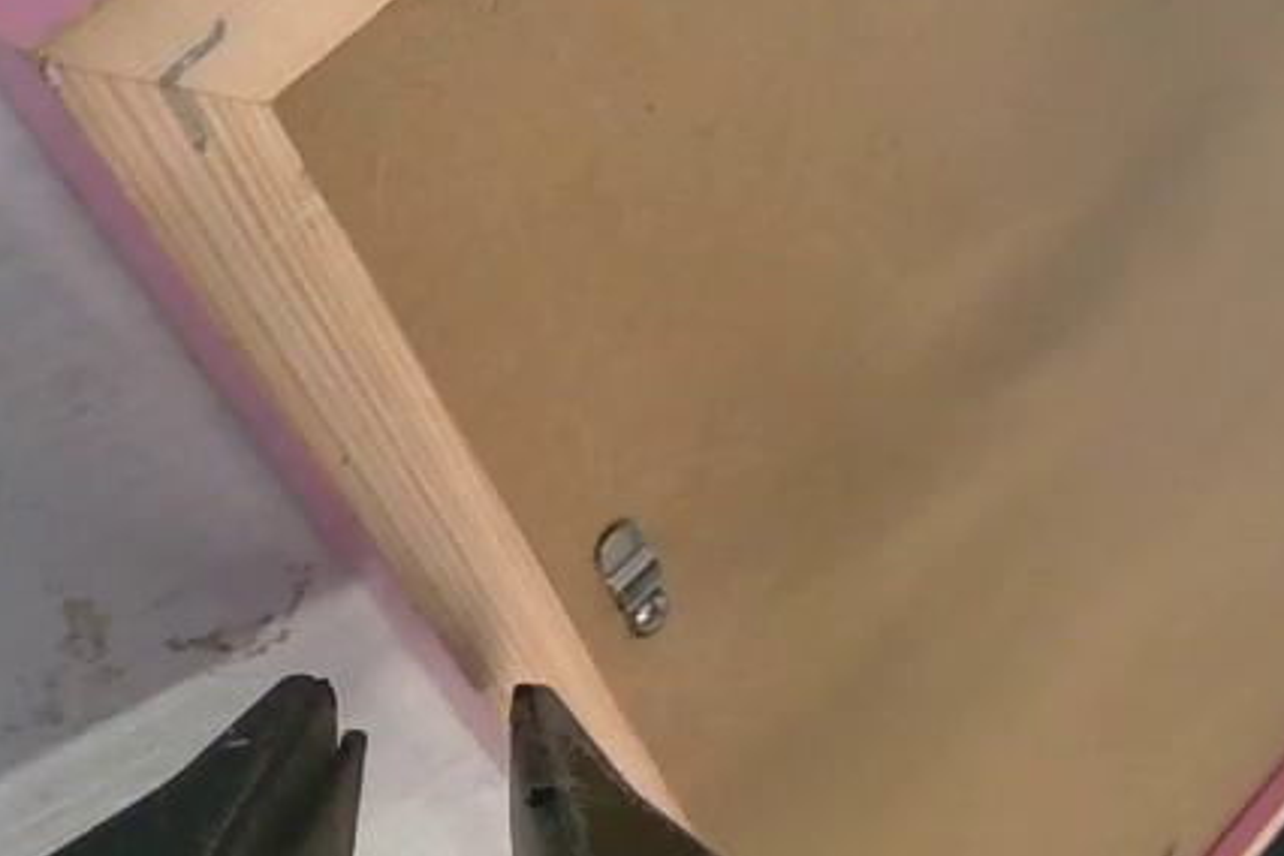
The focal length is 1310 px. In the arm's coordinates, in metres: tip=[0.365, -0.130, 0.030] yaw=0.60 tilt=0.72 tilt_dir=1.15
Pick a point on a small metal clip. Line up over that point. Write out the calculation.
Small metal clip: pixel (628, 565)
Where the gripper would land: (323, 621)
Offset right in the picture: about 0.043 m
Offset up in the picture: about -0.003 m
Picture right, in the arm's axes = (cos(yaw), sin(yaw)) = (cos(0.60), sin(0.60)) = (0.825, 0.565)
Picture up, in the arm's axes = (-sin(yaw), cos(yaw)) = (-0.565, 0.825)
Move = offset right * picture right + offset up * picture up = 0.043 * (0.825, 0.565) + (-0.003) * (-0.565, 0.825) = (0.037, 0.022) m
Target = tip + move = (0.365, -0.130) + (0.037, 0.022) = (0.402, -0.108) m
Length of the move = sqrt(0.037^2 + 0.022^2) = 0.043 m
Lined up already (within 0.02 m)? 0.043 >= 0.02, so no
